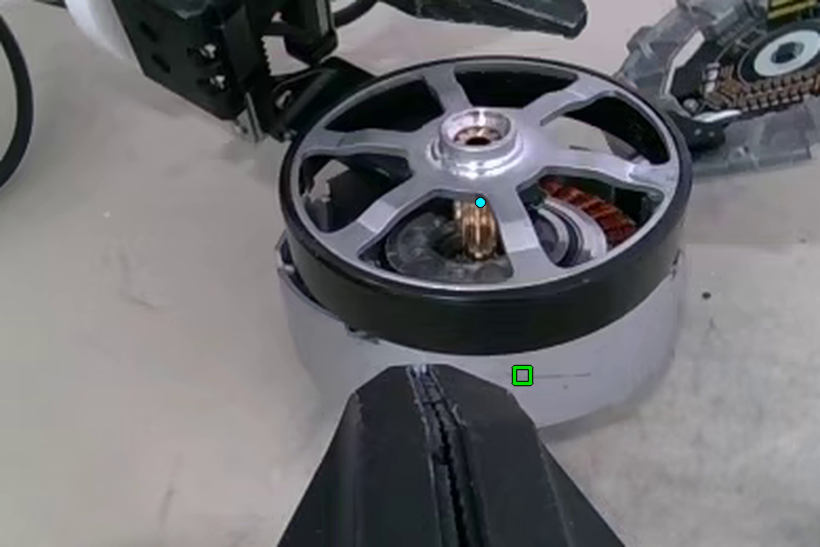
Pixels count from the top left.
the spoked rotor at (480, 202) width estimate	81 mm
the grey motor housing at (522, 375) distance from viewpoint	167 mm
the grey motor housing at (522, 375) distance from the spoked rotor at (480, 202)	36 mm
